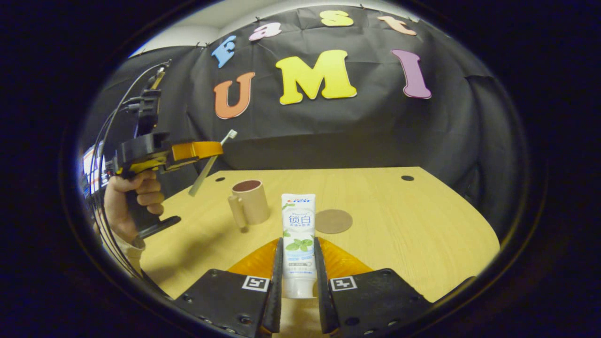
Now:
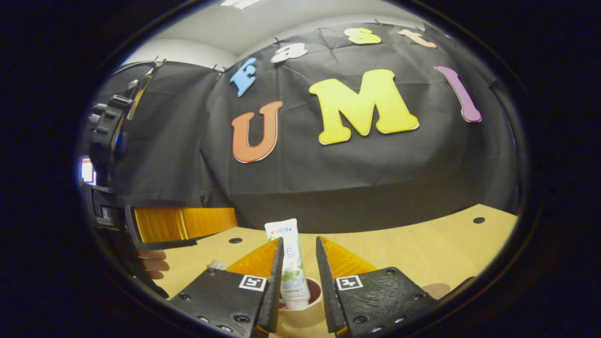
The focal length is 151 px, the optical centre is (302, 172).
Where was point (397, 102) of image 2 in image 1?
[342, 76]
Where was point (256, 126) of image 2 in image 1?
[234, 91]
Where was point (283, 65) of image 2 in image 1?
[258, 42]
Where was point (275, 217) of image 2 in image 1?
[246, 157]
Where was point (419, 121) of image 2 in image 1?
[358, 91]
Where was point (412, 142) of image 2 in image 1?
[348, 106]
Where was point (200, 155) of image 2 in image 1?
[188, 117]
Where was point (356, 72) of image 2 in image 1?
[316, 51]
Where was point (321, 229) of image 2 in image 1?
[278, 166]
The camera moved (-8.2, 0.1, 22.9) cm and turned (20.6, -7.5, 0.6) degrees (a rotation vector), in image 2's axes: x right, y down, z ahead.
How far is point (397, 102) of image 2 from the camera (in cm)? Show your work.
Same point in image 1: (342, 76)
Lens distortion: too large to triangulate
Estimated depth ≈ 38.9 cm
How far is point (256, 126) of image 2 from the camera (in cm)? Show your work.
Same point in image 1: (234, 91)
Lens distortion: too large to triangulate
Estimated depth ≈ 69.6 cm
